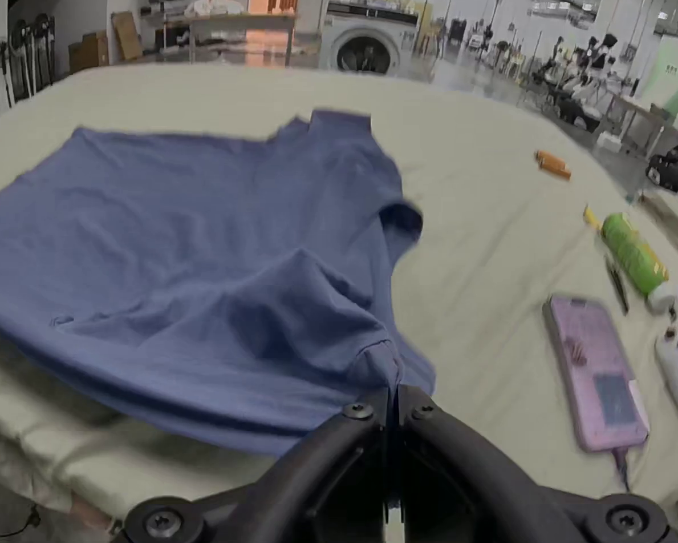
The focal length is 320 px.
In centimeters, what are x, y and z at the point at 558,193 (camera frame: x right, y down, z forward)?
(38.6, -13.6, 47.2)

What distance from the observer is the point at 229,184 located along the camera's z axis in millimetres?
399

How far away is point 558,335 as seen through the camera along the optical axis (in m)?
0.25

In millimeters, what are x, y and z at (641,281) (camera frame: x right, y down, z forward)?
(391, 22, 297)

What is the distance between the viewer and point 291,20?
5.536 feet

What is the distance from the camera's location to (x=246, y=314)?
0.17m

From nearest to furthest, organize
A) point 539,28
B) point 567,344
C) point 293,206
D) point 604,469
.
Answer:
point 604,469, point 567,344, point 293,206, point 539,28

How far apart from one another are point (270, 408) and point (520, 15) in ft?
28.22

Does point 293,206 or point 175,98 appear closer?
point 293,206

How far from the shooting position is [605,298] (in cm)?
29.2

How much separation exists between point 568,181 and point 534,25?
8.06 metres

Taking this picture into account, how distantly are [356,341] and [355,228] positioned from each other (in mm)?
190

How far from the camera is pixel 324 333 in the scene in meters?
0.16

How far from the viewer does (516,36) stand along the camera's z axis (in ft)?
17.57

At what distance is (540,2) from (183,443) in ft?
29.04

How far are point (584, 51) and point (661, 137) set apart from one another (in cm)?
204.0

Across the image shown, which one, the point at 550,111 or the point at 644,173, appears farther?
the point at 550,111

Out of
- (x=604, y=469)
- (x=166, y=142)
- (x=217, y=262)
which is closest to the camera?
(x=604, y=469)

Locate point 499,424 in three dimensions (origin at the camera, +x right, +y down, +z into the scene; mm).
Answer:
(111, 114, 199)

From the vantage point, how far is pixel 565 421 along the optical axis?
0.20m

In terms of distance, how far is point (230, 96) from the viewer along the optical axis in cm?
68.0

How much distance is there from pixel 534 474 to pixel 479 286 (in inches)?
7.23

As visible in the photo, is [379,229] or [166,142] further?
[166,142]
